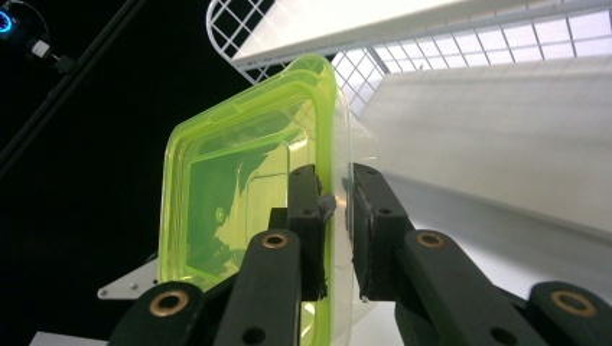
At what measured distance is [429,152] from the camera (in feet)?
1.086

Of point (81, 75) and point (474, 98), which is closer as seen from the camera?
point (474, 98)

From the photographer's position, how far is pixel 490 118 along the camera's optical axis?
0.302 meters

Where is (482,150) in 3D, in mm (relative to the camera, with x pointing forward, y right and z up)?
(290, 165, 20)

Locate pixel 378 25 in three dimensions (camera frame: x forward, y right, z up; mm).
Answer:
(157, 37, 74)

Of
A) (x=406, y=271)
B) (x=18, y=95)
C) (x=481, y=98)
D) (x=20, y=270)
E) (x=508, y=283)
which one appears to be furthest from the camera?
(x=20, y=270)

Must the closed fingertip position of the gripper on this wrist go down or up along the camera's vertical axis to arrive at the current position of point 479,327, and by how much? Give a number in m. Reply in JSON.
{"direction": "down", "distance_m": 0.017}

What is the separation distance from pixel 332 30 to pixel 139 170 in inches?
42.66

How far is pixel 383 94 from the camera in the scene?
1.447 ft

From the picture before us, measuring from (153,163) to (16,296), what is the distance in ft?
1.911

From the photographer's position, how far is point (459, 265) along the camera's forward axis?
0.062 meters

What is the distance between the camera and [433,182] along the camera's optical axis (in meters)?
0.309

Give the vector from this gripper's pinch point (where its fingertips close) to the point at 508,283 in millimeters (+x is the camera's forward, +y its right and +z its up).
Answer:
(121, 144, -77)

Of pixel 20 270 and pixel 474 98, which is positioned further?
pixel 20 270

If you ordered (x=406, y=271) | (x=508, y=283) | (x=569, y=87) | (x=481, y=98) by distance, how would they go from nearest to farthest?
(x=406, y=271) → (x=508, y=283) → (x=569, y=87) → (x=481, y=98)

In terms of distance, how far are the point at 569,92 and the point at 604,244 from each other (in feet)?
0.425

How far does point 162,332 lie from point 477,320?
0.162 feet

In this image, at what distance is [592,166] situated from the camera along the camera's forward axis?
224 mm

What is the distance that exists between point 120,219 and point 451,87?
1129 mm

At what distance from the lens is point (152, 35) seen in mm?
1006

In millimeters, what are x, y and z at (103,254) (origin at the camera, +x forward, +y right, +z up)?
(1090, -707, -287)

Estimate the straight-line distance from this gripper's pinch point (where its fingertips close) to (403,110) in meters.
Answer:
0.315

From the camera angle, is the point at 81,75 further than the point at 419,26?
Yes

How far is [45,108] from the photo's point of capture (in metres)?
0.912

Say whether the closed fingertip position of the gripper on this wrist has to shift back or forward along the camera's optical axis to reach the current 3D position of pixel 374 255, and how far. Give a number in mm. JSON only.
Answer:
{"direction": "back", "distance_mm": 34}

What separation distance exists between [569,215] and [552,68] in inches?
5.84

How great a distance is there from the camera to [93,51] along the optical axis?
93.7cm
